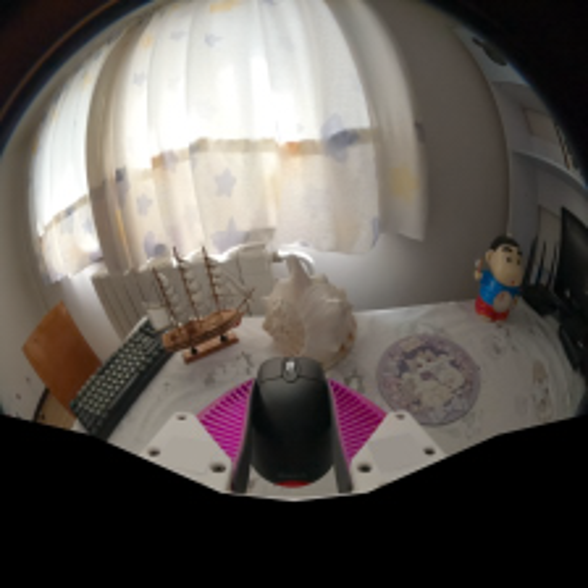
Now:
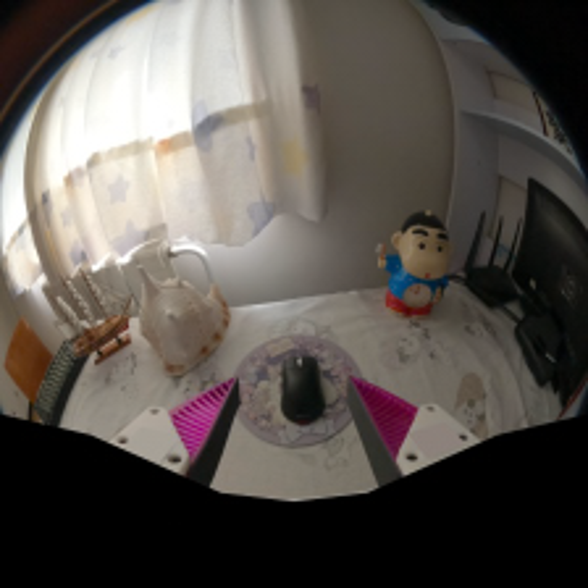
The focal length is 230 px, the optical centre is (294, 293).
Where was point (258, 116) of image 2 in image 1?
[374, 141]
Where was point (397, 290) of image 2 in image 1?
[489, 297]
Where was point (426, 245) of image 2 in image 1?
[511, 259]
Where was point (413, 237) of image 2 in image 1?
[502, 253]
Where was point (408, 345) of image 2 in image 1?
[498, 341]
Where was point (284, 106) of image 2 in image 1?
[395, 135]
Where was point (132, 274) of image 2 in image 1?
[228, 274]
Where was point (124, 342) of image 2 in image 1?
[230, 341]
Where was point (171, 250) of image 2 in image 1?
[278, 254]
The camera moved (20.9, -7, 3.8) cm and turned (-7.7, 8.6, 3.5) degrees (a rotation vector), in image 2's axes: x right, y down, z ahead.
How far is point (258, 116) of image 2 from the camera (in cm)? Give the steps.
Match in image 1: (374, 141)
Lens distortion: too large to triangulate
Depth by eye ≈ 43.8 cm
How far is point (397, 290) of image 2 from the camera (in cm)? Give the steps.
Match in image 1: (489, 297)
Lens distortion: too large to triangulate
Depth by eye ≈ 45.0 cm
